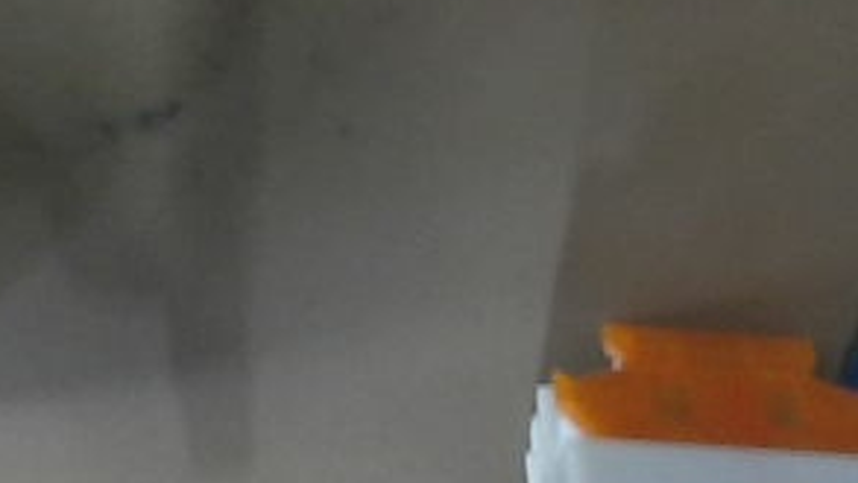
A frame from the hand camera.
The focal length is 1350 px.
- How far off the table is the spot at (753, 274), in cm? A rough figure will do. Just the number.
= 0
